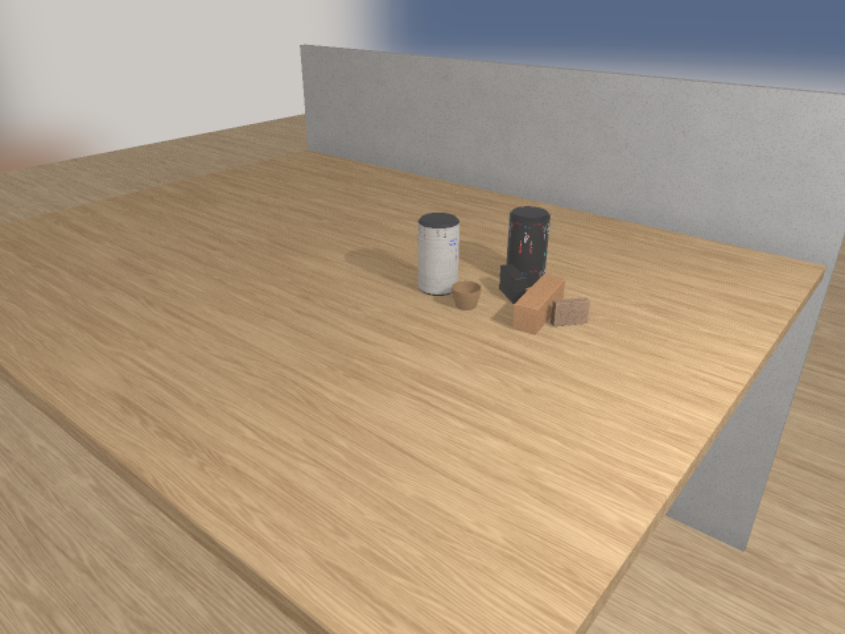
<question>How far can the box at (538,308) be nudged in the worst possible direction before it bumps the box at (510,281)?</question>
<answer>Roughly 1.7 centimeters</answer>
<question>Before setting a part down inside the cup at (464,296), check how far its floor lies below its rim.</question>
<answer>Roughly 2.6 centimeters</answer>
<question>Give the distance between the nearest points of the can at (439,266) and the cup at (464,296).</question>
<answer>Roughly 2.1 centimeters</answer>
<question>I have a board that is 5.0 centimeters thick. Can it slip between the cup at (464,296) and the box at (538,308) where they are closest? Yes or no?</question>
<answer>Yes</answer>
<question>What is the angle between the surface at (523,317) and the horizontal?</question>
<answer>Roughly 90°</answer>
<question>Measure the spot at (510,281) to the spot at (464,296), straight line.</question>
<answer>Roughly 8.7 centimeters</answer>
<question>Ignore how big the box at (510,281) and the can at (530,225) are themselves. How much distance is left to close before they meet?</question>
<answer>Roughly 0.7 centimeters</answer>
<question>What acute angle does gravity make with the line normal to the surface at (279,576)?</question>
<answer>Roughly 1°</answer>
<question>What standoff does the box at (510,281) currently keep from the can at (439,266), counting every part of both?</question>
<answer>Roughly 6.8 centimeters</answer>
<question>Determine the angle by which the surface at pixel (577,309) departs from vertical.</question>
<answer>Roughly 1°</answer>
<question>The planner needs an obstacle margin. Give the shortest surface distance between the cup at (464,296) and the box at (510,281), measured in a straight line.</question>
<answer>Roughly 5.0 centimeters</answer>
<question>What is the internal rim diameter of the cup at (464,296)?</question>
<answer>Roughly 4.3 centimeters</answer>
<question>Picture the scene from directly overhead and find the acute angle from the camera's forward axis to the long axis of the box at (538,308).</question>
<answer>Roughly 29°</answer>
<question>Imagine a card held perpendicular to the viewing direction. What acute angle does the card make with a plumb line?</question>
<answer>Roughly 28°</answer>
